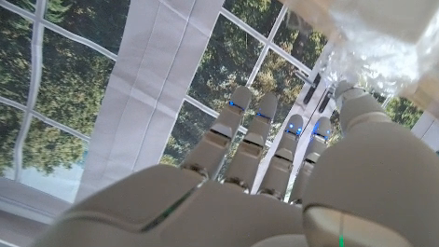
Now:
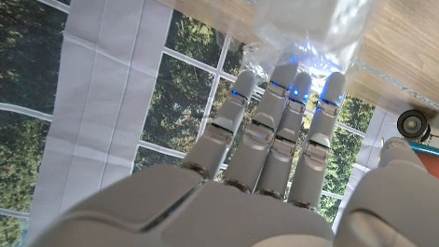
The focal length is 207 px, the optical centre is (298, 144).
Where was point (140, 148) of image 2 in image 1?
[185, 102]
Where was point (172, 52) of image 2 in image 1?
[228, 14]
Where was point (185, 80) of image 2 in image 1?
[236, 45]
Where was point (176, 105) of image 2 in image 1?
[223, 68]
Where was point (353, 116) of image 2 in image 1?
[397, 116]
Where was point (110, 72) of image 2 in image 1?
[170, 24]
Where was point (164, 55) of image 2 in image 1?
[220, 16]
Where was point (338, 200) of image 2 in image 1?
hidden
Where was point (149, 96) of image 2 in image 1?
[200, 54]
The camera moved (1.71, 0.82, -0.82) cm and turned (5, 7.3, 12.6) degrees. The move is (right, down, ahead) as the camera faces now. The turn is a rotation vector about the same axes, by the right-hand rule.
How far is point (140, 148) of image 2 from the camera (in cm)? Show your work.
Same point in image 1: (185, 102)
Lens distortion: small
Without the rotation = (185, 102) rotated by (-5, -7.3, -12.6) degrees = (144, 148)
Shift in x = 144 − 140 = 4 px, too small to triangulate
Depth ≈ 46.9 cm
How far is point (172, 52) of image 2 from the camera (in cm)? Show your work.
Same point in image 1: (228, 14)
Lens distortion: small, but non-square pixels can throw off triangulation
Depth ≈ 45.0 cm
